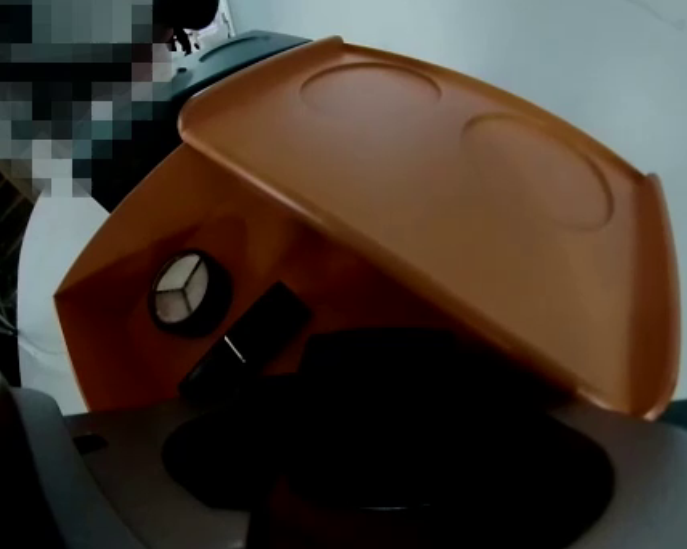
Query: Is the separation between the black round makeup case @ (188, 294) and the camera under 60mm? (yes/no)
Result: No
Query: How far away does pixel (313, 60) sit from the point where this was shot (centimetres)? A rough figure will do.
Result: 14cm
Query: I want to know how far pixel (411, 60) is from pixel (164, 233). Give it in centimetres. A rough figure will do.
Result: 20cm
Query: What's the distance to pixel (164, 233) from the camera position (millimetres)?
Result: 142mm
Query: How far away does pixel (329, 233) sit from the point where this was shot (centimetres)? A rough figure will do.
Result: 8cm
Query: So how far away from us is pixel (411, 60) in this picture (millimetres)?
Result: 126mm
